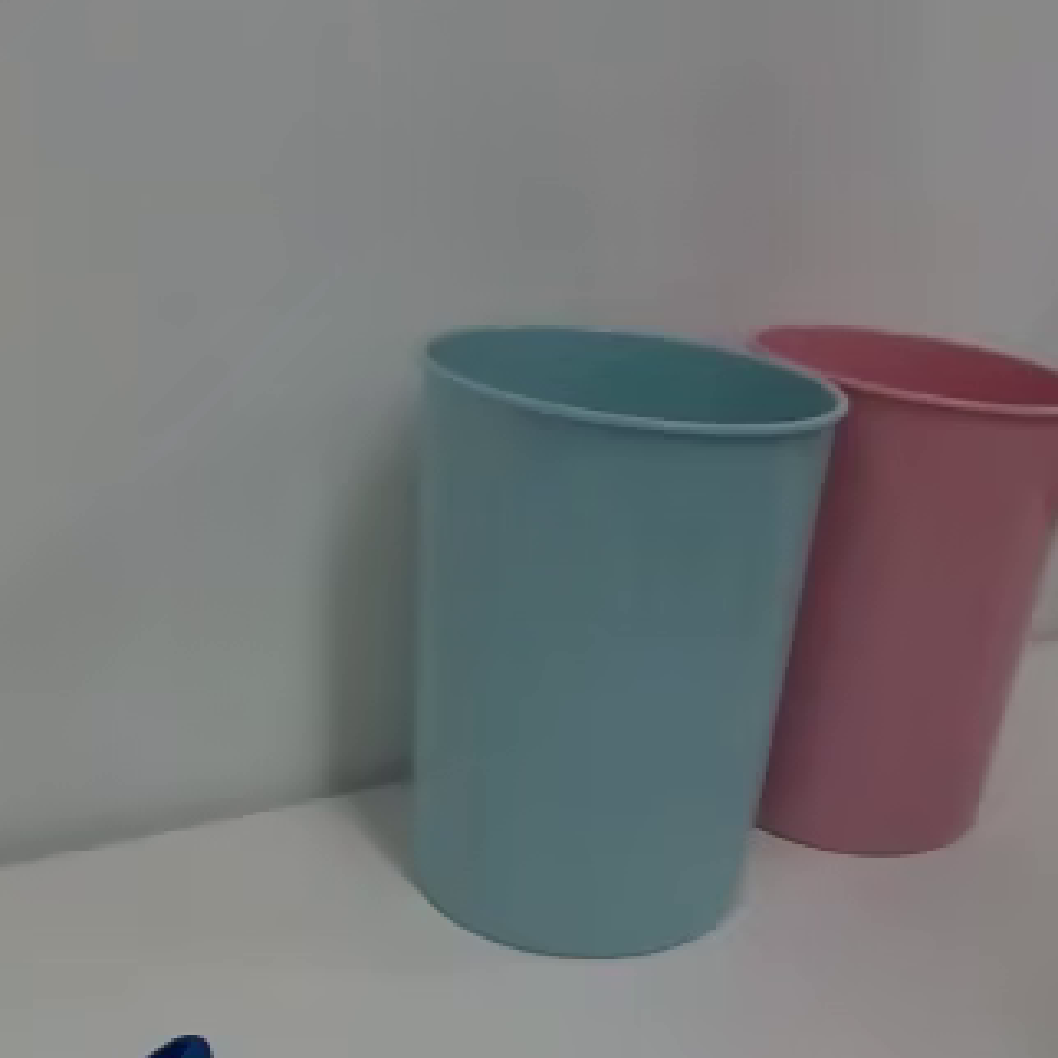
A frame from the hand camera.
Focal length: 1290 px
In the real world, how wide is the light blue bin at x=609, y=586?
5.5 inches
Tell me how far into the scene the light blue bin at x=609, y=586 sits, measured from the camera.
17.4 inches
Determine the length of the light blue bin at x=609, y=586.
10.4 inches
